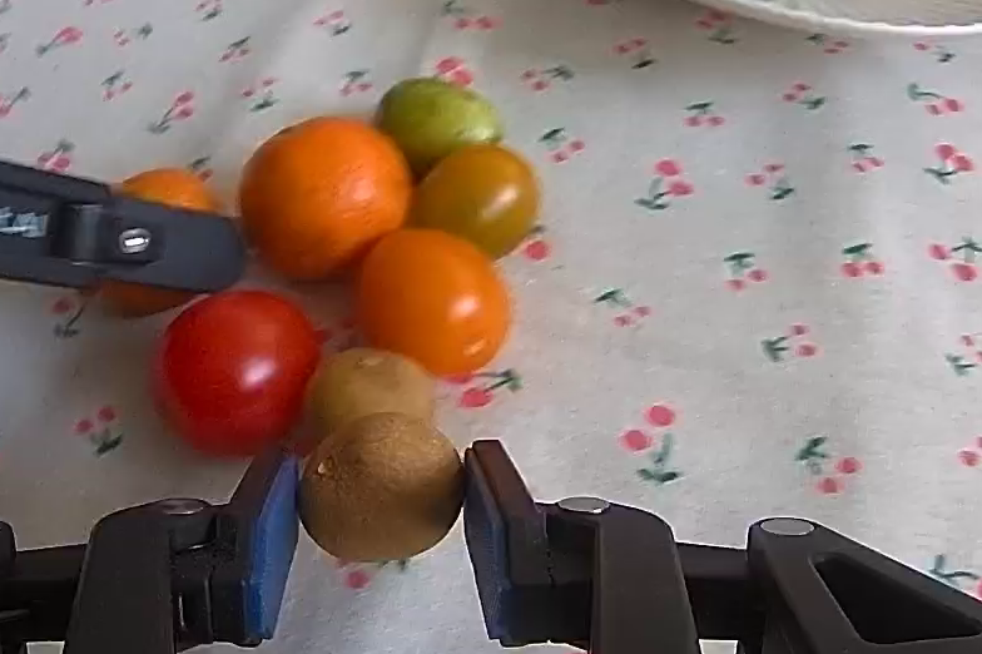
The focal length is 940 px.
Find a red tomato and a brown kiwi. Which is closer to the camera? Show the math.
Red tomato: pixel (236, 368), depth ≈ 19.5 cm
Brown kiwi: pixel (380, 485), depth ≈ 12.9 cm
Compare the depths: 12.9 < 19.5
Answer: brown kiwi
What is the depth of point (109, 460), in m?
0.214
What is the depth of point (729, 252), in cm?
22.9
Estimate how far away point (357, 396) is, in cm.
17.8
